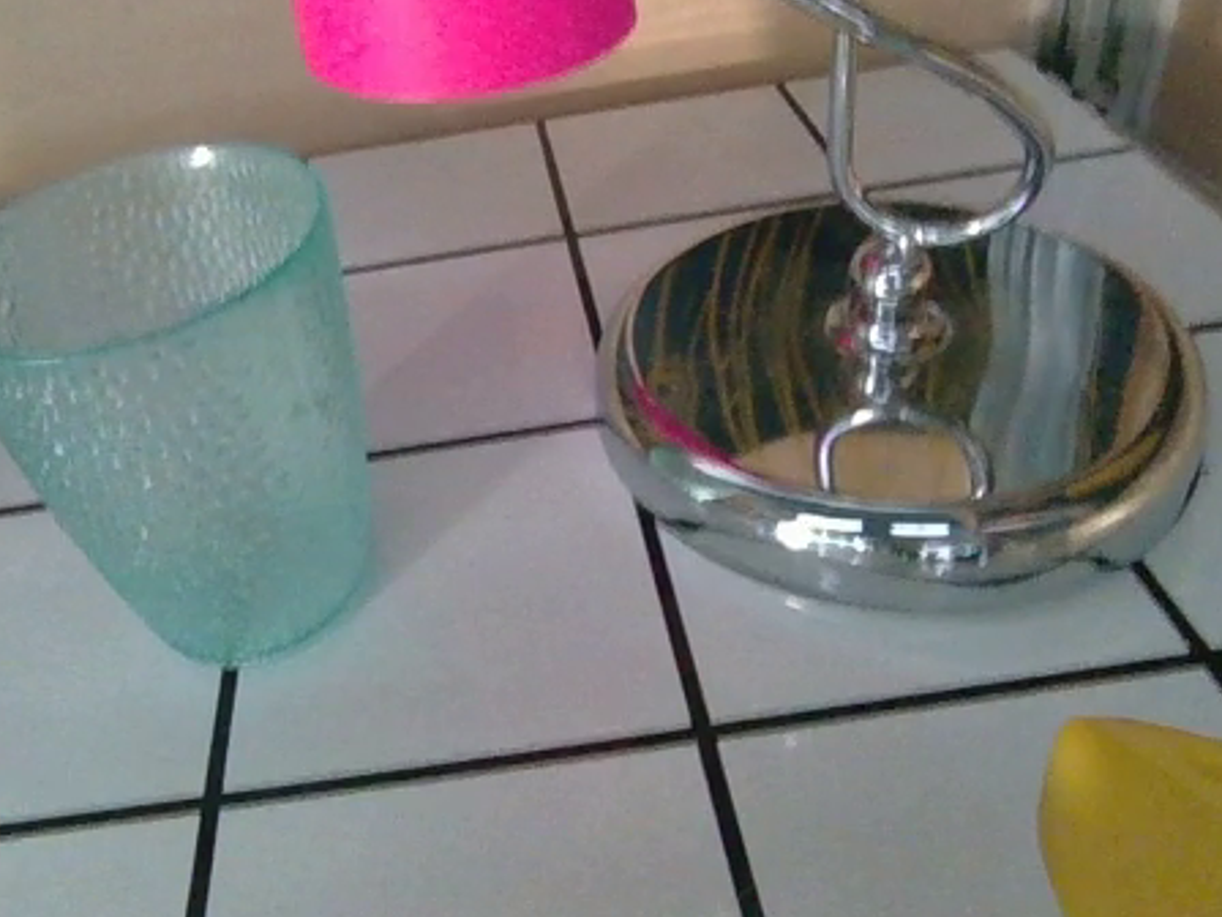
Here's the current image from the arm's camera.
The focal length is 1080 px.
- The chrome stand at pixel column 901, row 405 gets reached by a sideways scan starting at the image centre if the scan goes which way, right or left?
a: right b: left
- a
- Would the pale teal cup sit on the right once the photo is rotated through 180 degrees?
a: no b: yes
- b
